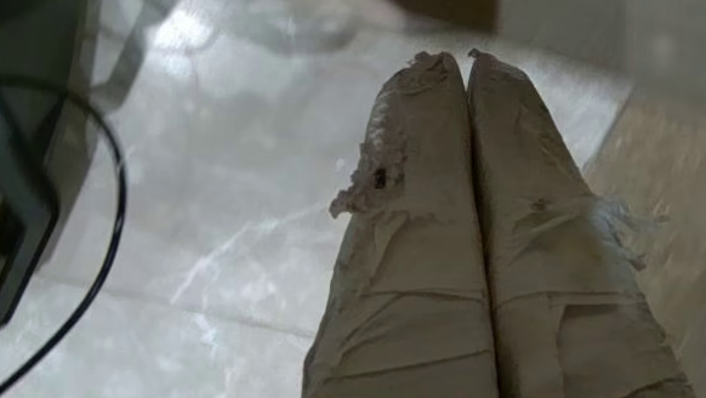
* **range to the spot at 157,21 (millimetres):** 617
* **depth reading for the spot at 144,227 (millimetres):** 783
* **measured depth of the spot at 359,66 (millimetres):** 624
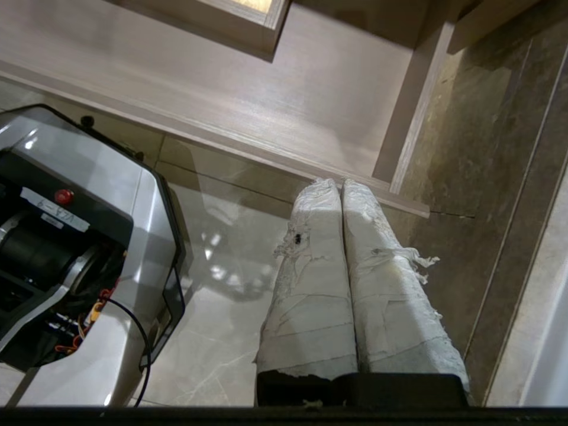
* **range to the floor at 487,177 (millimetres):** 566
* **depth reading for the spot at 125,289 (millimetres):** 729
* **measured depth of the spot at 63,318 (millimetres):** 816
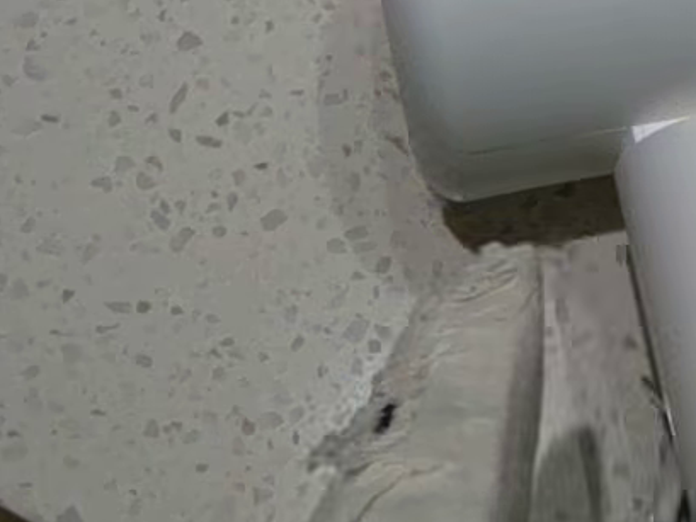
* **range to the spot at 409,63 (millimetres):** 179
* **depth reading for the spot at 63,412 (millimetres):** 229
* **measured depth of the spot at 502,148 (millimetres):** 184
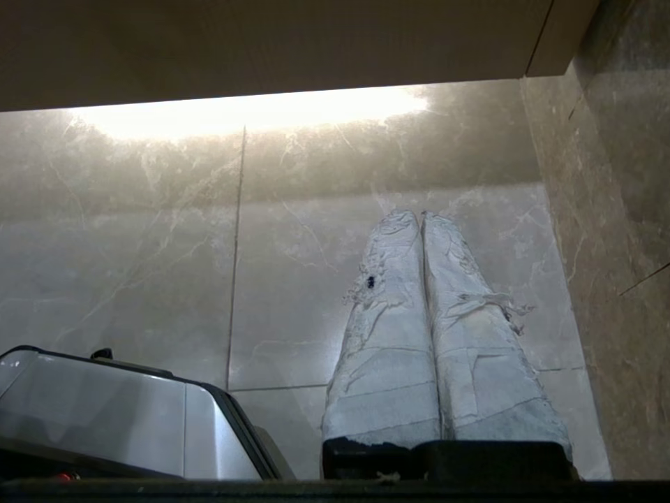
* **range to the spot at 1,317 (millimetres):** 816
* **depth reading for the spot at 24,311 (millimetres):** 815
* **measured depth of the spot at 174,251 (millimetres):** 832
